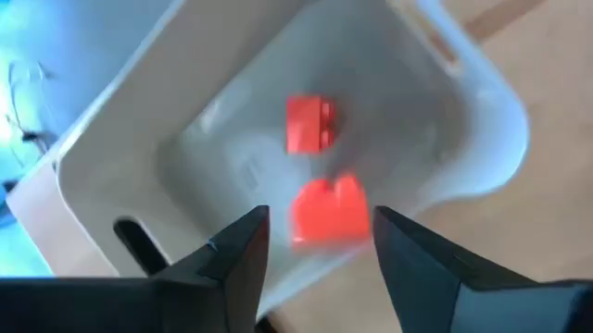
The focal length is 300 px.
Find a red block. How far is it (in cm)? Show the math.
Location: (309, 109)
Edge pixels: (310, 96), (310, 153)
Apparent span = 153 - 96 = 57 px
Physical span ≈ 3.2 cm
Depth = focal length · physical span / apparent span = 300 · 3.2 / 57 = 16.8 cm
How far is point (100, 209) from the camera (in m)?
0.178
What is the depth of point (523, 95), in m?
0.167
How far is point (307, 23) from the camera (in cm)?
19.0
